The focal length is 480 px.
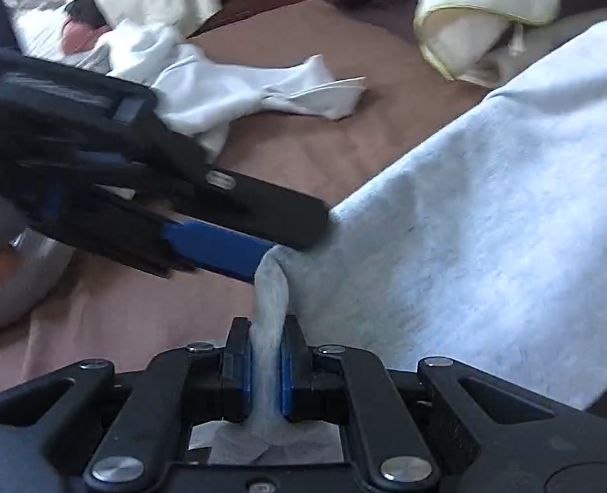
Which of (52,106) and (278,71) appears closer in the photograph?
(52,106)

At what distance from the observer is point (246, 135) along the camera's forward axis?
41.9cm

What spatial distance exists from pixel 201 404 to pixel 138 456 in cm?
3.5

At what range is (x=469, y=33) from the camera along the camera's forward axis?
36.7 cm

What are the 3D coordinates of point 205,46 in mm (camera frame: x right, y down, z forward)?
(-127, -263, 597)

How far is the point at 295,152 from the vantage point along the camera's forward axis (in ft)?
1.273

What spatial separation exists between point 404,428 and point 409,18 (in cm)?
50.3

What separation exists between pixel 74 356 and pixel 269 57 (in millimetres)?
398

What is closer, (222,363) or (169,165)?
(222,363)

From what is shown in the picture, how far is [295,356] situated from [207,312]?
189 millimetres

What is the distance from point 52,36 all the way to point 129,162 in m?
0.761

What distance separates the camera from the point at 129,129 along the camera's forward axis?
11.1cm

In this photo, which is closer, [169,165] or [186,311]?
[169,165]

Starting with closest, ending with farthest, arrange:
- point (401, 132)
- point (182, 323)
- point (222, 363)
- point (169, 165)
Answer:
1. point (222, 363)
2. point (169, 165)
3. point (182, 323)
4. point (401, 132)

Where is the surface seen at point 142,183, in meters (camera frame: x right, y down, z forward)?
(-0.045, -0.017, 0.130)

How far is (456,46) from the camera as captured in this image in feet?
1.230

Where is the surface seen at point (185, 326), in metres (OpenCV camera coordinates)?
(-0.069, 0.048, 0.281)

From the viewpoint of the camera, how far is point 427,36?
0.378 metres

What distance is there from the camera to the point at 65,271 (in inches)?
13.16

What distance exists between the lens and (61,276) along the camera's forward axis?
0.330m

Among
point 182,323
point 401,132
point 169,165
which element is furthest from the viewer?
point 401,132

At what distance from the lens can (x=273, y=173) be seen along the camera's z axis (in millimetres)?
372

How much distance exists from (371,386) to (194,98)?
364mm
